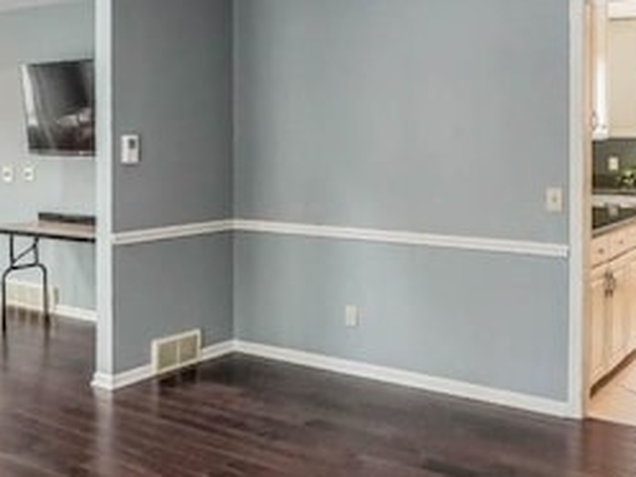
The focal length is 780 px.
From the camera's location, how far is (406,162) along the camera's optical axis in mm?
4565

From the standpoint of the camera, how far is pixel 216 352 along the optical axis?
16.9 feet

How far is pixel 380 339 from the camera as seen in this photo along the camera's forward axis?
477cm

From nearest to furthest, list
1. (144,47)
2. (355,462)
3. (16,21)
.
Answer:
1. (355,462)
2. (144,47)
3. (16,21)

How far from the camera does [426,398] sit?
4.49m

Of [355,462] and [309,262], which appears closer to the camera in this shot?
[355,462]

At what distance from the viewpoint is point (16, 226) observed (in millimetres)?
5830

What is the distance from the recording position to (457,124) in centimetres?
438

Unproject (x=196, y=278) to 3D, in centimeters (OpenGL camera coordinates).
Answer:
(-78, -24, -495)

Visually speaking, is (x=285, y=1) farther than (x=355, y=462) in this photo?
Yes

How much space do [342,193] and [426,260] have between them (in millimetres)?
642

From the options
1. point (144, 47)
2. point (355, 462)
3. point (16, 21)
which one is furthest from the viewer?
point (16, 21)

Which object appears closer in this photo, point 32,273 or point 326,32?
point 326,32

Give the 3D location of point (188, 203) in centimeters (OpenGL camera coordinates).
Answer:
(-82, 22, -482)

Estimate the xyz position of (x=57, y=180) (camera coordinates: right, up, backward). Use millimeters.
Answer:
(-2126, 469, -6153)

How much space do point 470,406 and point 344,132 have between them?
65.7 inches

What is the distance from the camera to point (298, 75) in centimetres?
484

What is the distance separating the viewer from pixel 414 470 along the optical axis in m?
3.56

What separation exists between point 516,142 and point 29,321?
3.84 metres

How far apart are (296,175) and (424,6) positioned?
1.30 metres

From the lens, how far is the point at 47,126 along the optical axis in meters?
5.81

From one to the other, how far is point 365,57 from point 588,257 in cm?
162

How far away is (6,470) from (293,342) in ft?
6.97
